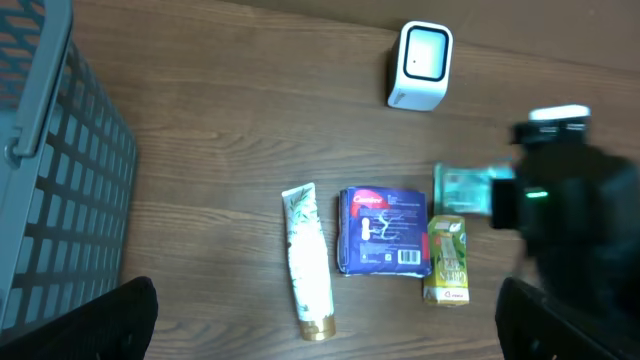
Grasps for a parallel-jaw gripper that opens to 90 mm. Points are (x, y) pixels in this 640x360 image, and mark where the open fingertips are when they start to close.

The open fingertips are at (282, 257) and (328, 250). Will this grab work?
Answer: Yes

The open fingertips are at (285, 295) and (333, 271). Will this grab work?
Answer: Yes

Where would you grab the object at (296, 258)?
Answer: [[281, 263], [332, 256]]

